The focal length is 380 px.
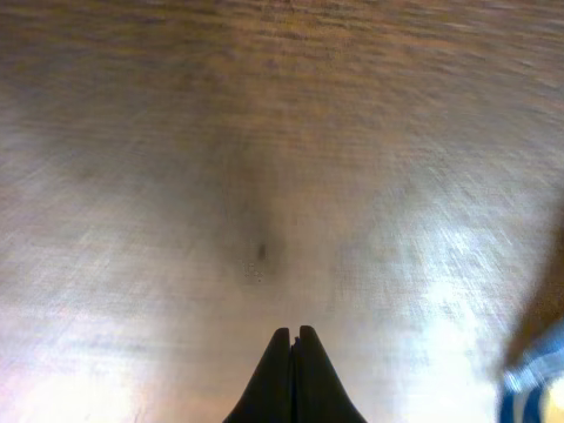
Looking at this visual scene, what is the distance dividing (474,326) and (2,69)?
13.1 cm

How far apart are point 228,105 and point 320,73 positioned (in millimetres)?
20

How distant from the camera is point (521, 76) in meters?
0.071

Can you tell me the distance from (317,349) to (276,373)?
1.3cm

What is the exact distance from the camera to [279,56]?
7.3 centimetres

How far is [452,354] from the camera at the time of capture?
0.114m

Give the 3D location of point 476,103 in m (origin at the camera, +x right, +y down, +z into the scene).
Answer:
(0.039, -0.021, 0.074)

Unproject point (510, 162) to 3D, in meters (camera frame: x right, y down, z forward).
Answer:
(0.050, -0.011, 0.080)

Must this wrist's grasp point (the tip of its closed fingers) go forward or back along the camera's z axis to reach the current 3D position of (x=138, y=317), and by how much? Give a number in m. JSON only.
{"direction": "forward", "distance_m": 0.022}

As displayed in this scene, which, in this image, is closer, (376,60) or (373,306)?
(376,60)

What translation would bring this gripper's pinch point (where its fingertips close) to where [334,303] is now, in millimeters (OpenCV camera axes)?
(12, -8, 12)

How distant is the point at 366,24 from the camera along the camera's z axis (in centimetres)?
6.9

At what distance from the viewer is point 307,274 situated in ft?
0.334

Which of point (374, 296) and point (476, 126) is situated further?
point (374, 296)

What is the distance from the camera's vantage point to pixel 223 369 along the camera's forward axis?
0.127 metres

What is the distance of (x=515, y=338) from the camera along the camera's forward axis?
0.109 metres

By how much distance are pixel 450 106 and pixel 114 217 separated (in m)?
0.082

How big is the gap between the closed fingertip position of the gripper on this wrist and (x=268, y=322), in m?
0.019

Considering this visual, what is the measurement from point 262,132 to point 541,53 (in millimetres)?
55

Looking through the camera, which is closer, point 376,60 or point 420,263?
point 376,60

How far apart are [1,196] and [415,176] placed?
3.93 inches

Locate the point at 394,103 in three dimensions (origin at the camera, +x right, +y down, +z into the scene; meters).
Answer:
(0.023, -0.022, 0.076)

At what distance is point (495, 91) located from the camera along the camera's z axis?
72 mm

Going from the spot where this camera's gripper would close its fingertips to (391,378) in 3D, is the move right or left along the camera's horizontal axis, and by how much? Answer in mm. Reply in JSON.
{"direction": "right", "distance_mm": 33}

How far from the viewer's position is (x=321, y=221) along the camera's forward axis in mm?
92
